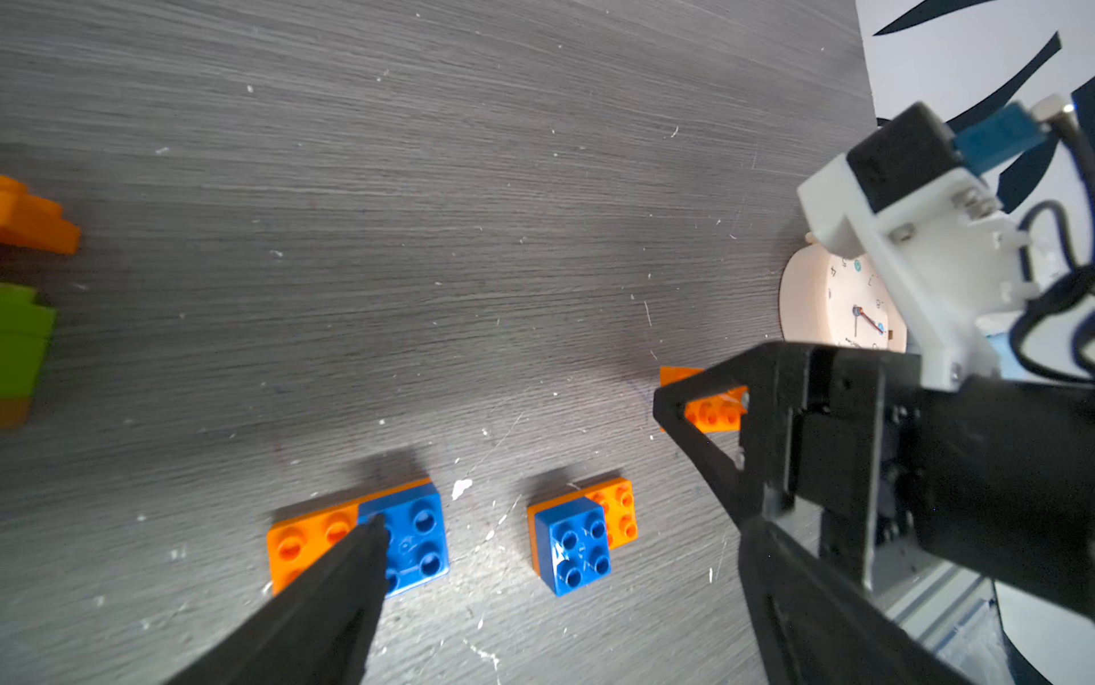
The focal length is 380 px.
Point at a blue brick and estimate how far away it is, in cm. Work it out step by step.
Position in the image: (572, 538)
Opposite edges: (537, 551), (607, 542)
Size in pixels = √((607 - 537)² + (551 - 542)²) = 71 px
Actual size ≈ 3.5 cm
Distance from the camera = focal length · actual size / size in pixels = 380 · 3.5 / 71 = 18.7 cm
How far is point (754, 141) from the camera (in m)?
0.337
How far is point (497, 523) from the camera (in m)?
0.198
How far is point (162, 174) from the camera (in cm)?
15.4
